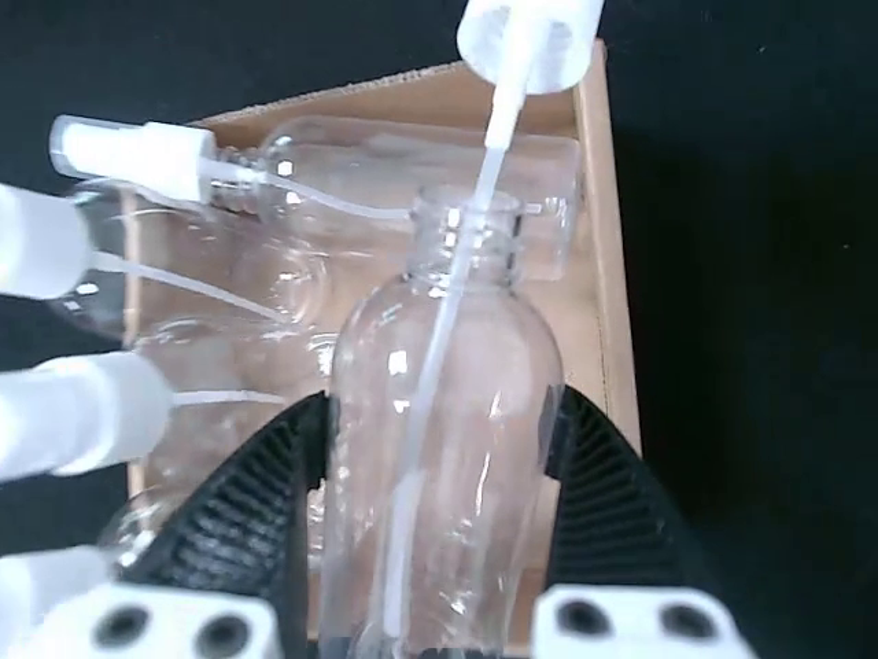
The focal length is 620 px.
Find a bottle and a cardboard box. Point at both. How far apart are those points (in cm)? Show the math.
Bottle: pixel (425, 527), depth ~ 12.4 cm
Cardboard box: pixel (583, 305), depth ~ 19.9 cm
Difference in the image plane ~ 6.8 cm
Depth difference = 19.9 - 12.4 = 7.5 cm
Total distance = sqrt(difference in the image plane**2 + depth difference**2) = sqrt(6.8**2 + 7.5**2) = 10.1 cm
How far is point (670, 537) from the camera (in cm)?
9.2
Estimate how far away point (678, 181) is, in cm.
19.5
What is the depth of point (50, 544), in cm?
28.1
